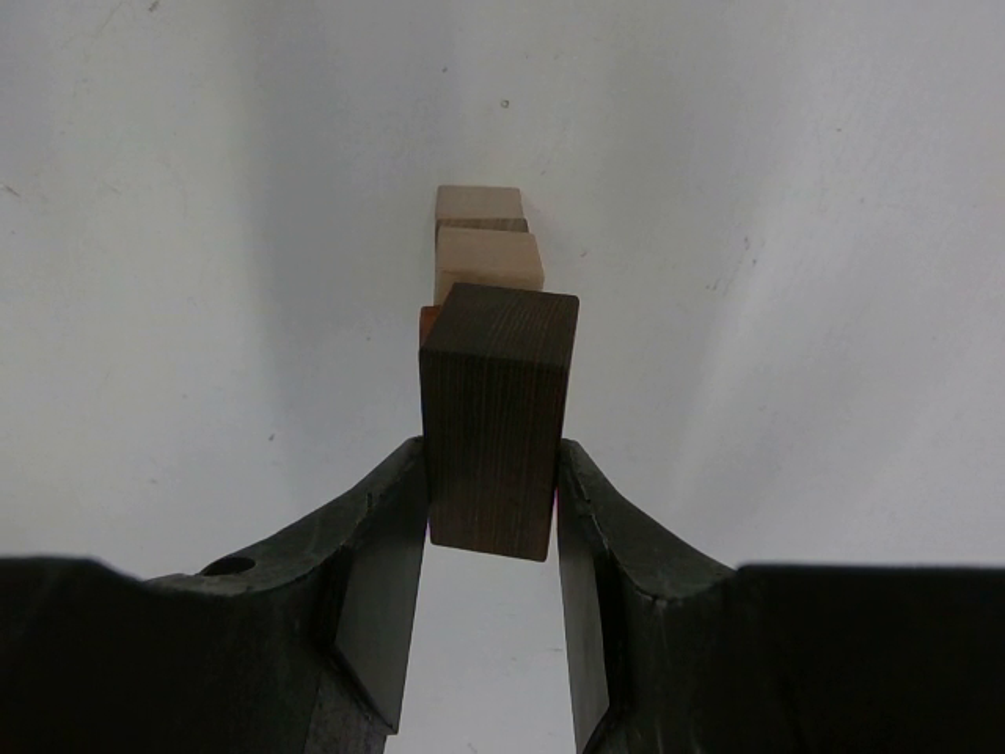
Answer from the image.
Tell me how wide the dark brown wooden block located at <497, 352> is.
Answer:
2.9 cm, roughly.
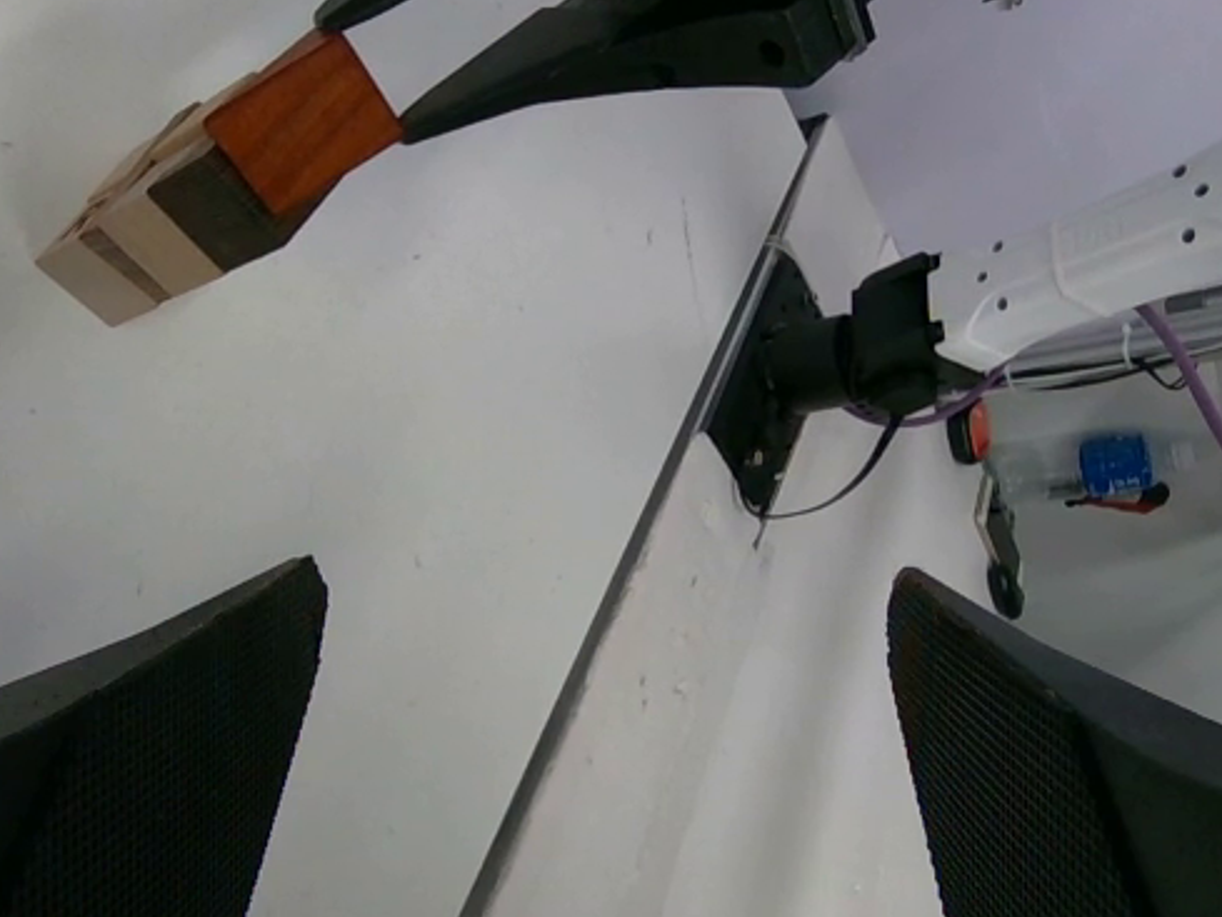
Tell me how wide the small reddish-brown rectangular wooden block located at <311, 116> is.
Answer:
4.1 cm, roughly.
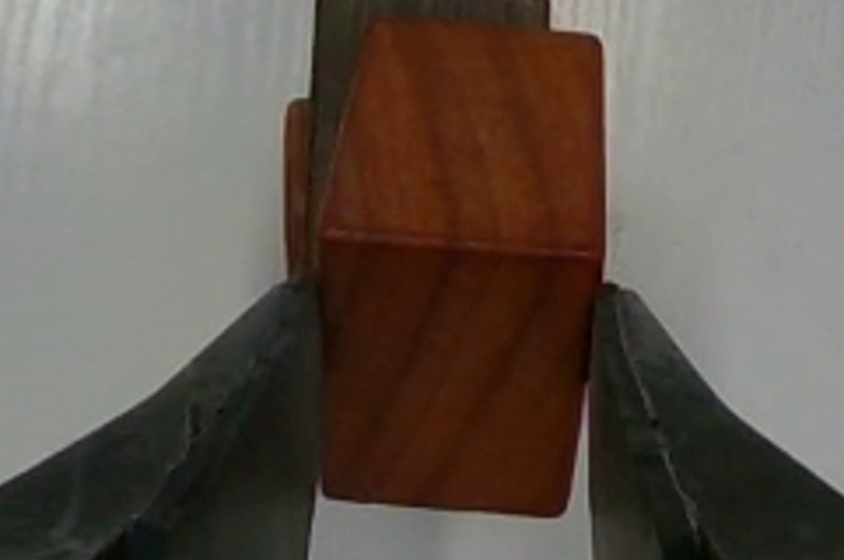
Tell me how wide the reddish-brown block located at <464, 208> is.
Answer:
2.8 cm, roughly.
